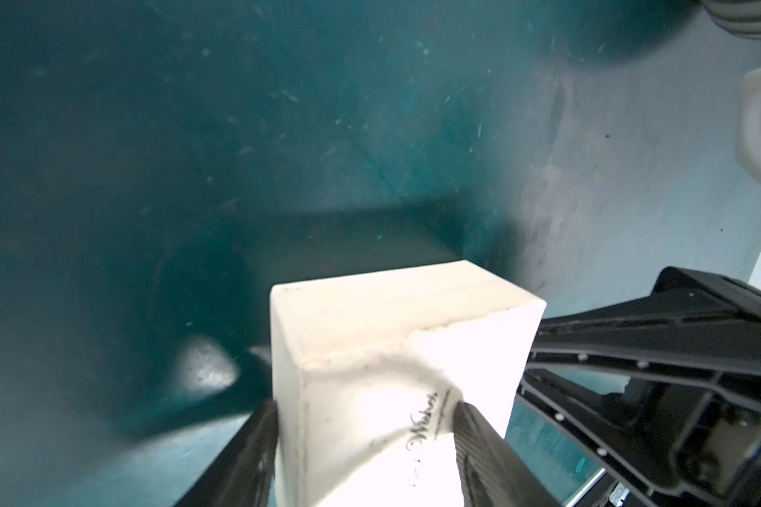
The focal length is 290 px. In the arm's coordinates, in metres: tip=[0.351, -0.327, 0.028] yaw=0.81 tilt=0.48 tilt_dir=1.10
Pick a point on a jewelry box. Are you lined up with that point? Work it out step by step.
Jewelry box: pixel (396, 319)
Spot straight below the gripper: (368, 424)
Offset right in the picture: about 0.005 m
Offset up in the picture: about 0.038 m
Picture right, in the arm's axes = (cos(yaw), sin(yaw)) = (cos(0.81), sin(0.81)) = (0.689, 0.724)
Picture up, in the arm's axes = (-sin(yaw), cos(yaw)) = (-0.724, 0.689)
Move = offset right * picture right + offset up * picture up = 0.005 * (0.689, 0.724) + 0.038 * (-0.724, 0.689) = (-0.024, 0.030) m
Target = tip + move = (0.351, -0.327) + (-0.024, 0.030) = (0.327, -0.297) m
Distance to move = sqrt((-0.024)^2 + 0.030^2) = 0.038 m
Lined up (within 0.02 m)? 0.038 >= 0.02, so no
